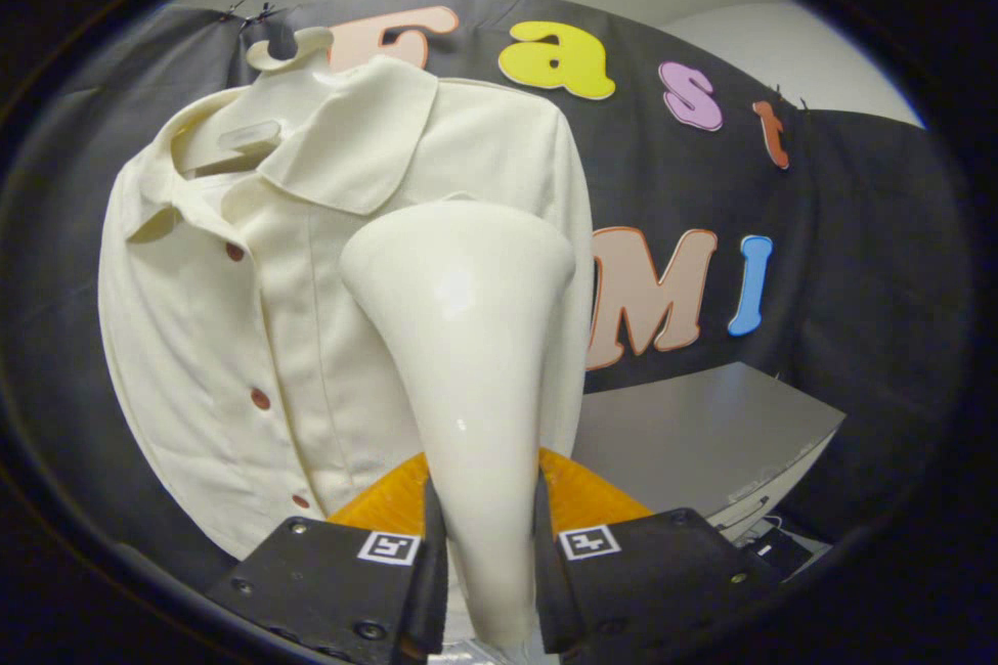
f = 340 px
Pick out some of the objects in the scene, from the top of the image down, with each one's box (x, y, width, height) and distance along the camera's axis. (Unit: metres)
1. cream button jacket: [98, 56, 496, 503]; 0.156 m
2. orange letter: [585, 227, 133, 143]; 0.598 m
3. blue letter: [728, 235, 45, 102]; 0.659 m

